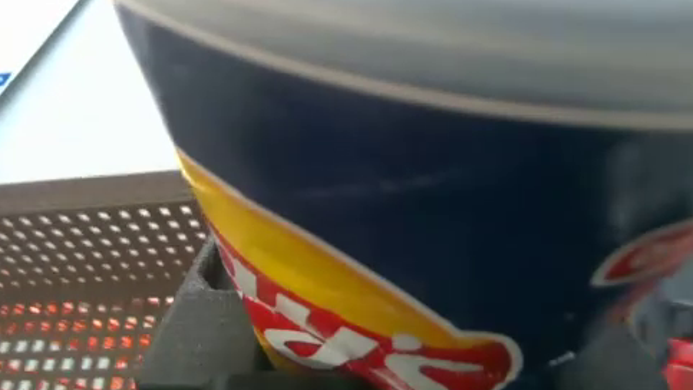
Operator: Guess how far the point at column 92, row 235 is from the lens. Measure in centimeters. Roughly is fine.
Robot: Roughly 23 centimeters.
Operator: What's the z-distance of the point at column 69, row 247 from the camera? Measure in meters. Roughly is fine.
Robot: Around 0.23 meters.
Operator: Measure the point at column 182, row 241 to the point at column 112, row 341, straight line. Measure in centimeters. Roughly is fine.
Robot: Roughly 8 centimeters in a straight line.
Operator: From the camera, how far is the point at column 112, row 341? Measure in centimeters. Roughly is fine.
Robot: Roughly 25 centimeters.
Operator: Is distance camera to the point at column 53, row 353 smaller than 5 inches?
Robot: no
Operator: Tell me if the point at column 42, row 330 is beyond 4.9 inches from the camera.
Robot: yes
